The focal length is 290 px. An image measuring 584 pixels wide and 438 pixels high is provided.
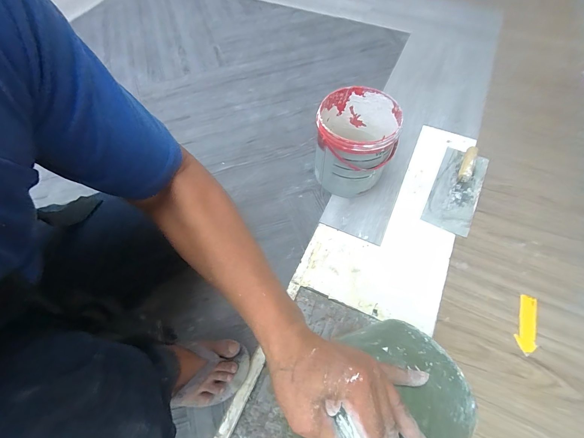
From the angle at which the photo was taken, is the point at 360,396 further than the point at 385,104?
No

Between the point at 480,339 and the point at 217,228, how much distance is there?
21.85 inches

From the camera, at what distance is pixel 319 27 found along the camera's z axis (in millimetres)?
1109

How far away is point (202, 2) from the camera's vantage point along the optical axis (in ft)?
3.70

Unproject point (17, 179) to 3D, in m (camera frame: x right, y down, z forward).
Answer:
(-0.189, -0.027, 0.198)

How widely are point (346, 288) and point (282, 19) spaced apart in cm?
107.5

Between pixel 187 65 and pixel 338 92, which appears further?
pixel 187 65

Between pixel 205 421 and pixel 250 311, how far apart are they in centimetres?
36.2

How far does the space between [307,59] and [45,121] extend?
39.22 inches

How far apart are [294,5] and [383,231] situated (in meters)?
1.03

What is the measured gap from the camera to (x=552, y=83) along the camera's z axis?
0.90m

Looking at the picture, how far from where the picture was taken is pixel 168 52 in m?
1.02

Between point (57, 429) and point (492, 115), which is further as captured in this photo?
point (492, 115)

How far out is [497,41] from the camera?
3.334 feet

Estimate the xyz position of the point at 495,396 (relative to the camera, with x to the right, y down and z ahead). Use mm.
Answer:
(360, 314, 509)

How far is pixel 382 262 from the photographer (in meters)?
0.64

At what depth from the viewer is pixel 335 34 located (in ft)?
3.55

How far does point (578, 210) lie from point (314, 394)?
2.626 feet

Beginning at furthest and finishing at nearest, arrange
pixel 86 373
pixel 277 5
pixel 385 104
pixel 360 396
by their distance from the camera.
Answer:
1. pixel 277 5
2. pixel 385 104
3. pixel 360 396
4. pixel 86 373

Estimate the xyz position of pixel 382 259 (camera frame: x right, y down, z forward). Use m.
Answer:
(0.204, 0.091, 0.646)

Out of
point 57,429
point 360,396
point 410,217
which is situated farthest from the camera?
point 410,217

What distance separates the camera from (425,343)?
349mm

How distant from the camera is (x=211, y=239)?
30.0cm
